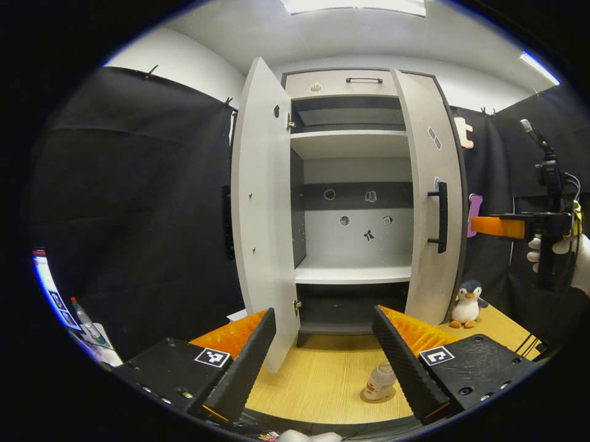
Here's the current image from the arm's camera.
Which sits closer to the camera, the cabinet at 354,202 or point 187,162, in this frame? Answer in a sentence.
Answer:
Checking the cabinet at 354,202 against point 187,162, the one with less depth is the cabinet at 354,202.
Looking at this photo, what's the depth of point 428,97? Measure in metres. Answer in a sentence.
Answer:
As far as I can tell, point 428,97 is 0.357 meters from the camera.
Report the point-to-point distance between the cabinet at 354,202 and point 473,329. Measure in metres. Answer in a sentence.
Answer:
The actual distance between the cabinet at 354,202 and point 473,329 is close to 0.775 meters.
I'm trying to figure out if point 179,241 or point 473,329 is closer to the camera. Which? Answer in a sentence.
Answer:
Of point 179,241 and point 473,329, nearest the camera position is point 473,329.
Estimate the camera's range to point 344,350. Measure in metres. Answer in a sentence.
Answer:
The camera depth at point 344,350 is 0.521 meters.
Compute the depth of point 409,184 in camera coordinates. Measure in metres. Answer in a sentence.
Answer:
Point 409,184 is at a depth of 0.657 meters.
How much distance separates the camera from point 297,192? Measure in metres. Answer in a sentence.
Answer:
In this image, the depth of point 297,192 is roughly 0.644 meters.
